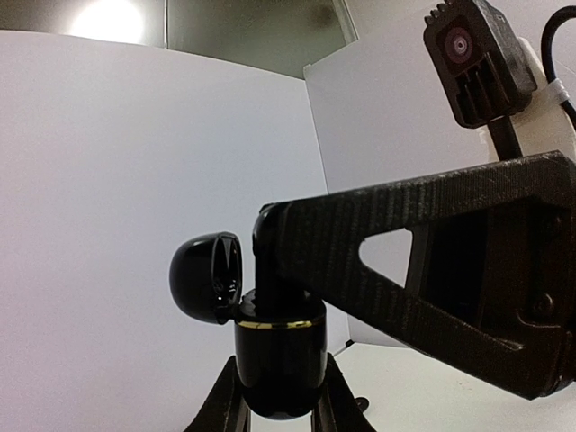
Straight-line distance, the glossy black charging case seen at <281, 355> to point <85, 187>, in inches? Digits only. 22.9
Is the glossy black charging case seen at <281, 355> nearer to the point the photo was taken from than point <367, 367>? Yes.
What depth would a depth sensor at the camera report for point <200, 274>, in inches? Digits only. 2.5
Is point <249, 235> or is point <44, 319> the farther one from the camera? point <249, 235>
